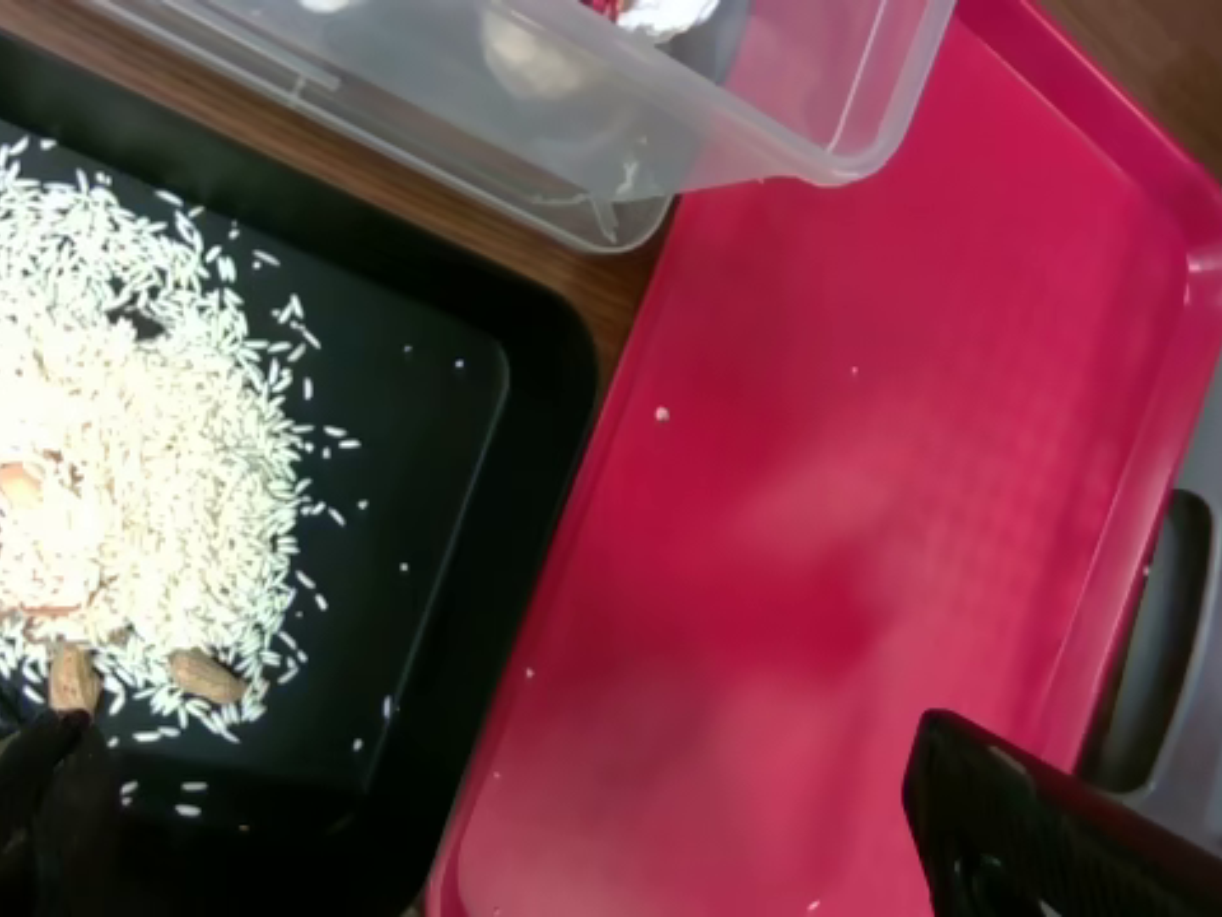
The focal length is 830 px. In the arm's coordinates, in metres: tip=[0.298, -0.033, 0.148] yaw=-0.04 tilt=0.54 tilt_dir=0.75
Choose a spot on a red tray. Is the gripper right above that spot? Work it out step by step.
Red tray: pixel (849, 556)
Spot straight below the gripper: (300, 532)
Offset right in the image: about 0.213 m
Offset up in the image: about -0.021 m
Image right, in the arm's axes = (cos(yaw), sin(yaw)) = (cos(-0.04), sin(-0.04)) = (0.999, -0.040)
Image up, in the arm's axes = (-sin(yaw), cos(yaw)) = (0.040, 0.999)
Move = offset right * image right + offset up * image up = 0.213 * (0.999, -0.040) + (-0.021) * (0.040, 0.999) = (0.212, -0.029) m
Target = tip + move = (0.298, -0.033) + (0.212, -0.029) = (0.510, -0.062) m
Length of the move = sqrt(0.212^2 + (-0.029)^2) = 0.214 m
Lined up (within 0.02 m)? 0.214 >= 0.02, so no
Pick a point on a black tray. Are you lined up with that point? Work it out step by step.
Black tray: pixel (474, 429)
Spot straight below the gripper: (300, 532)
Offset right in the image: about 0.054 m
Offset up in the image: about 0.029 m
Image right, in the arm's axes = (cos(yaw), sin(yaw)) = (cos(-0.04), sin(-0.04)) = (0.999, -0.040)
Image up, in the arm's axes = (-sin(yaw), cos(yaw)) = (0.040, 0.999)
Move = offset right * image right + offset up * image up = 0.054 * (0.999, -0.040) + 0.029 * (0.040, 0.999) = (0.055, 0.027) m
Target = tip + move = (0.298, -0.033) + (0.055, 0.027) = (0.353, -0.006) m
Length of the move = sqrt(0.055^2 + 0.027^2) = 0.061 m
Lined up (within 0.02 m)? 0.061 >= 0.02, so no
